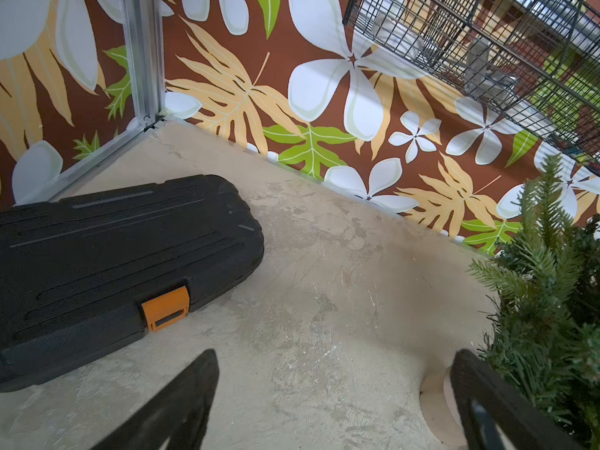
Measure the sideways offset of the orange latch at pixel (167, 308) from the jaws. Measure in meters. 0.162 m to the left
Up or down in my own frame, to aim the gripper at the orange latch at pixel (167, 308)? down
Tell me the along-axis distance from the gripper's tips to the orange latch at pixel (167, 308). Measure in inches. 4.6 in
